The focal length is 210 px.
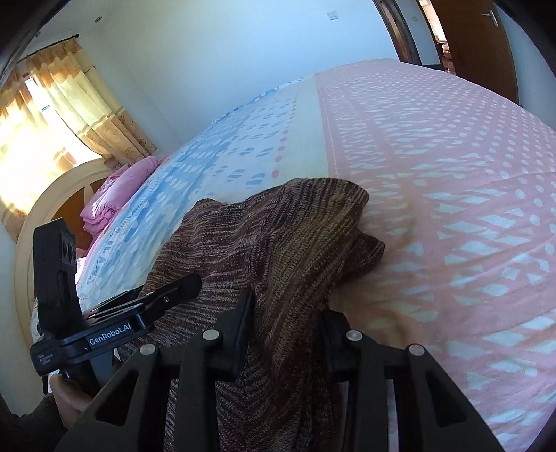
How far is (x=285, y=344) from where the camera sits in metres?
0.085

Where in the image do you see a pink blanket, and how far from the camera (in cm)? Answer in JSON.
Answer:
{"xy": [115, 194], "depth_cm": 92.8}

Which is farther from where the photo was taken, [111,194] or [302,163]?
[111,194]

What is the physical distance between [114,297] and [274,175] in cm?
22.7

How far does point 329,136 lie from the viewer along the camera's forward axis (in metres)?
0.251

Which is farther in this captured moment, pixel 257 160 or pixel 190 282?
pixel 257 160

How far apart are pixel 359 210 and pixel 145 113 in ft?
8.065

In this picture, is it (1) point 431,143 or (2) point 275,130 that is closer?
(1) point 431,143

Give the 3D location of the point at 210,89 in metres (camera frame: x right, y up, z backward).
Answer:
(-0.702, 1.497, -1.663)

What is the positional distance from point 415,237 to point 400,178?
6.1 centimetres

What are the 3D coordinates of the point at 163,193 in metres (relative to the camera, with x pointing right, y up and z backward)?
(-0.305, 0.121, -0.491)

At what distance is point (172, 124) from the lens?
193.9 centimetres

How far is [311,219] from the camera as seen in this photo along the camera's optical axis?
0.118 meters

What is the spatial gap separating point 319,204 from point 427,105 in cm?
25.4

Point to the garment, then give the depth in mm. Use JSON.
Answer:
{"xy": [278, 236], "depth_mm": 122}

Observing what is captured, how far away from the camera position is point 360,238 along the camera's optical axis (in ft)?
0.371

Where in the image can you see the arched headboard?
[45, 194]

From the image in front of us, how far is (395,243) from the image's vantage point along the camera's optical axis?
0.114 metres

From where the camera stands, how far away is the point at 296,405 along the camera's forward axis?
7.5 cm

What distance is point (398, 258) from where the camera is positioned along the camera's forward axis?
0.107m
